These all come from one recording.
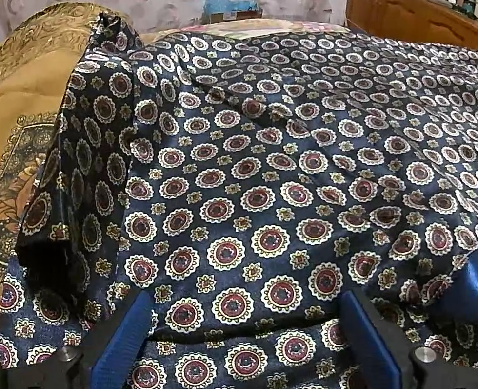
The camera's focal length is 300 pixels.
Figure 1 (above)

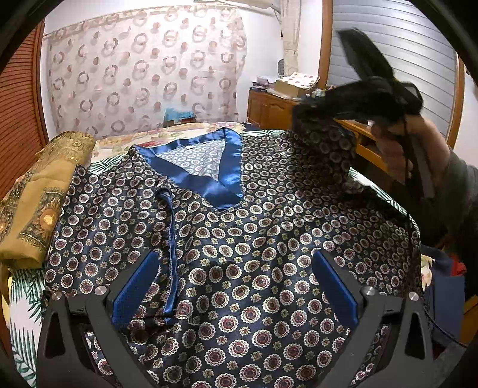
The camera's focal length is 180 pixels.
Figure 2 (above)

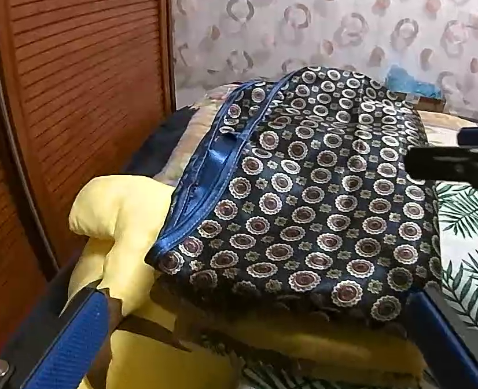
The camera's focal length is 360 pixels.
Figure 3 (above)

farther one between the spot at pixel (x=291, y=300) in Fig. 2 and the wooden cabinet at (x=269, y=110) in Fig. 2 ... the wooden cabinet at (x=269, y=110) in Fig. 2
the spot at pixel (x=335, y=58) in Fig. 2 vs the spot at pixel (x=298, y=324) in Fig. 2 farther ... the spot at pixel (x=335, y=58) in Fig. 2
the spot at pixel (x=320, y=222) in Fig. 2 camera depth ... 0.222 meters
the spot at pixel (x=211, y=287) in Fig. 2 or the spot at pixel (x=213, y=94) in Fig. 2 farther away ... the spot at pixel (x=213, y=94) in Fig. 2
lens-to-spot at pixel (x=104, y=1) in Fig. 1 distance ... 1.415 meters
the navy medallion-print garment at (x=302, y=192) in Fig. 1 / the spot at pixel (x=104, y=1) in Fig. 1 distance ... 1.930 meters
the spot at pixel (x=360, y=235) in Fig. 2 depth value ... 0.206 meters
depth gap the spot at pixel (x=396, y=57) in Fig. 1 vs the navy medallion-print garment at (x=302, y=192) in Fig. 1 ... 0.125 meters
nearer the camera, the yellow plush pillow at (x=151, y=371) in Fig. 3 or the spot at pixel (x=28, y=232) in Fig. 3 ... the yellow plush pillow at (x=151, y=371) in Fig. 3
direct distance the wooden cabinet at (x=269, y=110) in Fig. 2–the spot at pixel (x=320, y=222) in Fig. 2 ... 1.890 meters
